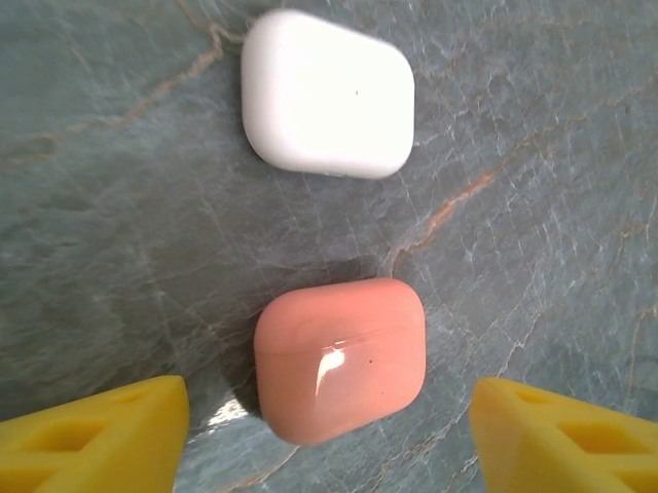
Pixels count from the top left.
Input: Can you tell how far the spot at (30, 121) is from the camera?
Output: The spot at (30, 121) sits about 9.1 cm away.
Input: the depth at the spot at (108, 377)?
Output: The spot at (108, 377) sits about 9.9 cm away.
Input: What's the depth of the spot at (295, 344) in this frame?
Output: 10.8 cm from the camera.
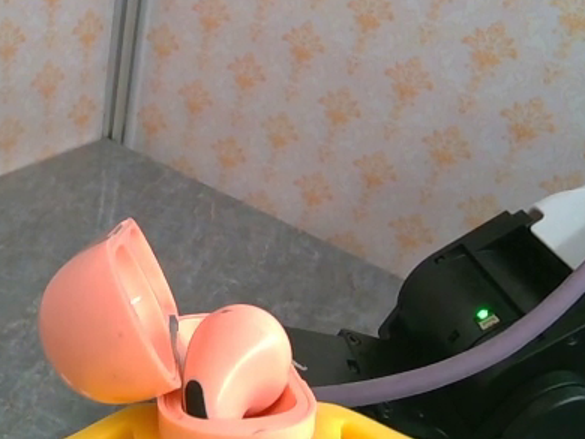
Input: Can you tell how far the spot at (137, 165) is from the camera?
Output: The spot at (137, 165) sits about 83.1 cm away.
Input: the depth at the spot at (141, 54)?
Output: The spot at (141, 54) sits about 86.6 cm away.
Input: What's the depth of the spot at (191, 267) in this frame?
Output: 65.6 cm from the camera.
